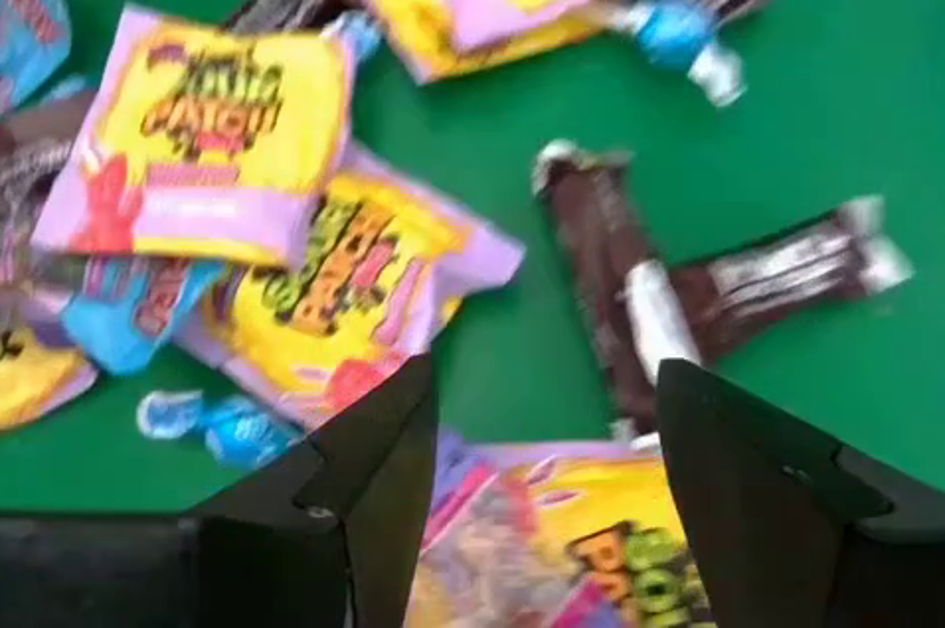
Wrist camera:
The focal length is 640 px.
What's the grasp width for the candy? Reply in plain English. The candy measures 77 mm across.
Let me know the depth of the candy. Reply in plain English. Measured from the camera, the candy is 178 mm away.
